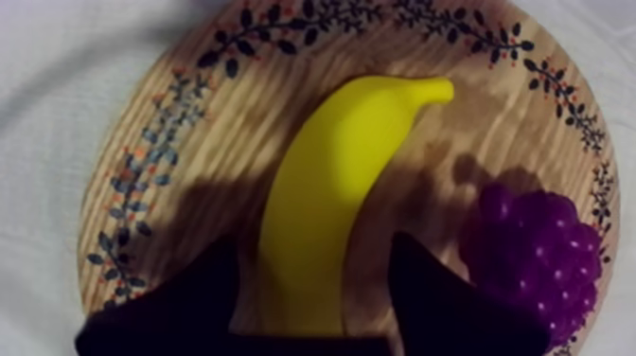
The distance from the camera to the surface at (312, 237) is 4.8 inches.
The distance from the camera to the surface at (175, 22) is 5.1 inches.
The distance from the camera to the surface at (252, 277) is 6.0 inches.
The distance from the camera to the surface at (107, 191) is 5.0 inches.
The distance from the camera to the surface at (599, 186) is 6.9 inches.
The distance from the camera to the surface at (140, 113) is 4.9 inches.
